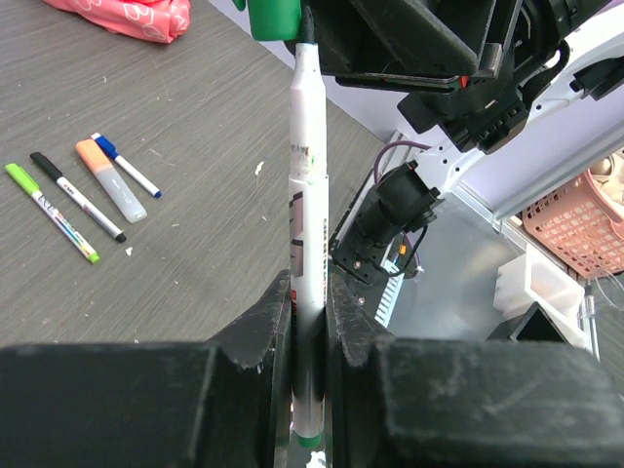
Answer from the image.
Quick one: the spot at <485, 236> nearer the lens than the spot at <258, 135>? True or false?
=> false
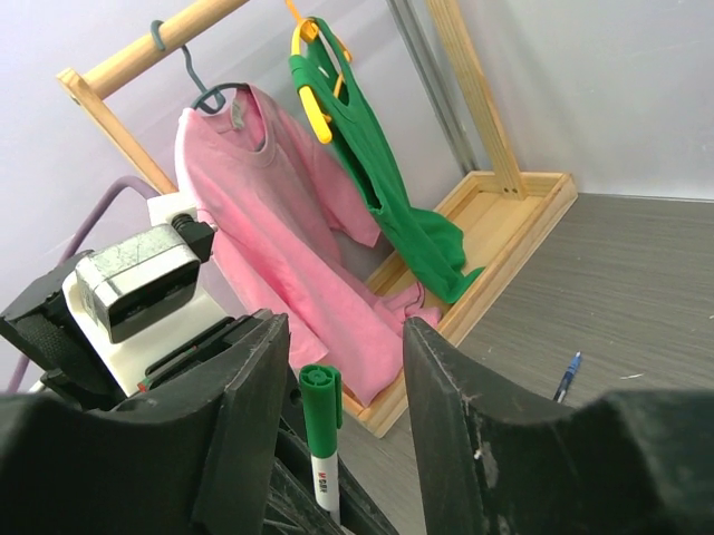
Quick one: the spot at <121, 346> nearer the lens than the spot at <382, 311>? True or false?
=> true
